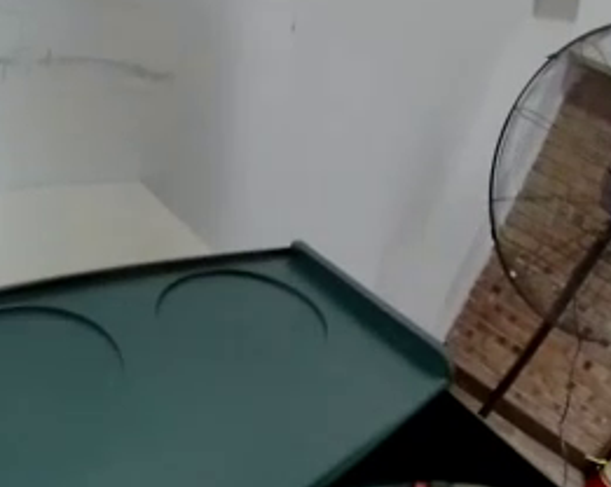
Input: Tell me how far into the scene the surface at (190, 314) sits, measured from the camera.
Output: 16.2 centimetres.
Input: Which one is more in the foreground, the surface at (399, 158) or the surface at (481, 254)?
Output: The surface at (399, 158).
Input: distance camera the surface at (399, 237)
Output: 104.7 centimetres.
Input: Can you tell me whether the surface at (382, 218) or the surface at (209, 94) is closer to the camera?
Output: The surface at (209, 94).
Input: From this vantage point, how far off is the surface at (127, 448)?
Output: 9.6 centimetres.
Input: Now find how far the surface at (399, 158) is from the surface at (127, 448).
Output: 86.2 centimetres.
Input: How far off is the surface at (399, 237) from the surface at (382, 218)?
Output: 13.6 centimetres.
